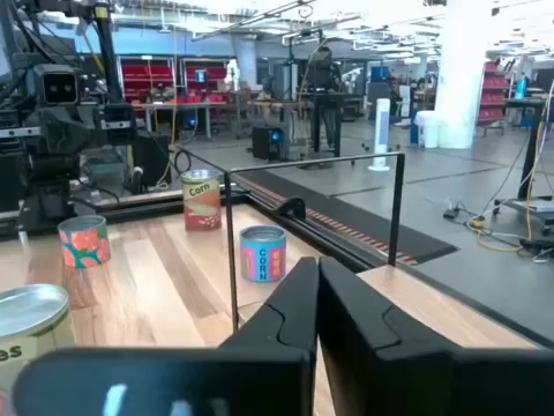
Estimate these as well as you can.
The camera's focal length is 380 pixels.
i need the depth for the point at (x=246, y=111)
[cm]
562.7 cm
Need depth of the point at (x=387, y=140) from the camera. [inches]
206.8 in
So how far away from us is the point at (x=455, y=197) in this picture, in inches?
156.0 in
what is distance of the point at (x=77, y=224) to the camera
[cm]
54.7 cm
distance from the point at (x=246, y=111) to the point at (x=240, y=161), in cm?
85.2 cm
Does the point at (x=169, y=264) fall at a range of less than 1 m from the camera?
Yes
